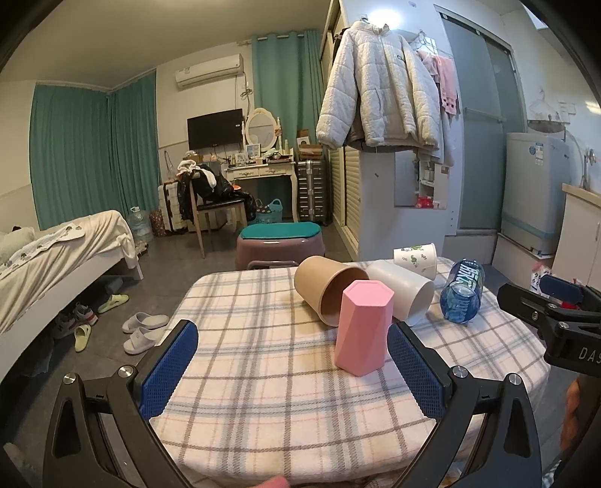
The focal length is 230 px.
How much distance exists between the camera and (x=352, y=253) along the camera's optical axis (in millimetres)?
1623

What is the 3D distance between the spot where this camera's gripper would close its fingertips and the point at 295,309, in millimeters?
230

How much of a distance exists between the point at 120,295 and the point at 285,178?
78.49 inches

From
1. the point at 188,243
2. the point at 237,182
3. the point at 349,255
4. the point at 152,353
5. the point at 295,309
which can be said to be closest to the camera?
the point at 152,353

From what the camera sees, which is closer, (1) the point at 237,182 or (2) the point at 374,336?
(2) the point at 374,336

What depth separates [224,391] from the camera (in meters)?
0.217

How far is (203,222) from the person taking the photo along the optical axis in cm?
230.1

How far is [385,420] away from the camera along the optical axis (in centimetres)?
16.8

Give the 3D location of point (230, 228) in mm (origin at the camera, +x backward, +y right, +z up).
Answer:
(-2610, -712, 332)

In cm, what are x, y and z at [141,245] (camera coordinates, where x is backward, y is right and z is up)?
(-214.4, -164.3, 12.4)

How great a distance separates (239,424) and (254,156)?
2.624m

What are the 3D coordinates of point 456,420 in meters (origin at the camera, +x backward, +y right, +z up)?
(-0.040, 0.047, -0.047)

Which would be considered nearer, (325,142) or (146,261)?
(325,142)

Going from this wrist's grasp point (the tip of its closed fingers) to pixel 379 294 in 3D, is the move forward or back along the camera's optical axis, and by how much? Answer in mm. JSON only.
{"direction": "forward", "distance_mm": 83}

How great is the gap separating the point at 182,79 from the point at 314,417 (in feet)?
10.869

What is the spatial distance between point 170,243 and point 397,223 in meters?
2.270

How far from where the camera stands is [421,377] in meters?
0.070

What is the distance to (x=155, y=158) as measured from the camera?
261.6cm

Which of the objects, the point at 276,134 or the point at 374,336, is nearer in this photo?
the point at 374,336

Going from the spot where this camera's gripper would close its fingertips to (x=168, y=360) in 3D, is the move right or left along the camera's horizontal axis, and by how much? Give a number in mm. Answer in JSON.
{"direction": "left", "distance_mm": 49}

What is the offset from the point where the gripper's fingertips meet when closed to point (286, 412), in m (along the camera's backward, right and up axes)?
(-0.062, -0.005, -0.120)

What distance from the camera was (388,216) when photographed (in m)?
1.252

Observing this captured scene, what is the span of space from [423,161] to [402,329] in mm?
1386

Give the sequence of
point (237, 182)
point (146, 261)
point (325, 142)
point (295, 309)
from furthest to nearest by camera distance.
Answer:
1. point (237, 182)
2. point (146, 261)
3. point (325, 142)
4. point (295, 309)

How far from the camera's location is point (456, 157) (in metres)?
1.089

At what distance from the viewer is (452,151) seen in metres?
0.999

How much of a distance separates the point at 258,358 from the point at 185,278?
1.501 meters
